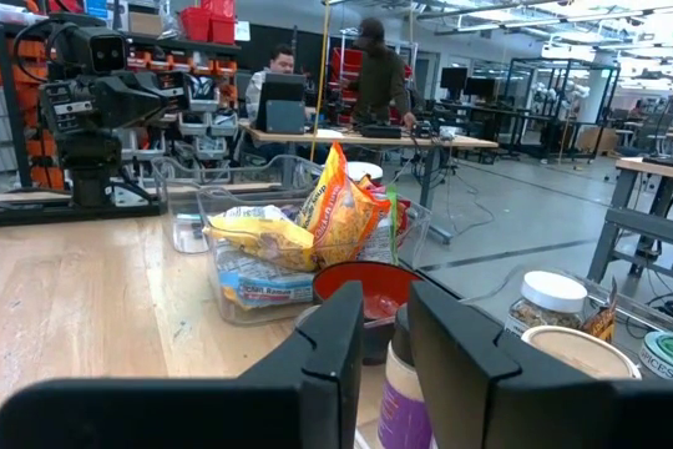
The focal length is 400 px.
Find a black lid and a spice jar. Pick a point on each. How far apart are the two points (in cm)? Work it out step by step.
Black lid: pixel (401, 349), depth ≈ 23.0 cm
Spice jar: pixel (548, 306), depth ≈ 29.1 cm
Difference in the image plane ≈ 11.6 cm
Depth difference = 29.1 − 23.0 = 6.1 cm
Straight-line distance = √(difference in the image plane² + depth difference²) = √(11.6² + 6.1²) = 13.1 cm
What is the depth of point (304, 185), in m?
0.799
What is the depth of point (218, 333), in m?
0.392
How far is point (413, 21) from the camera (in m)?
5.049
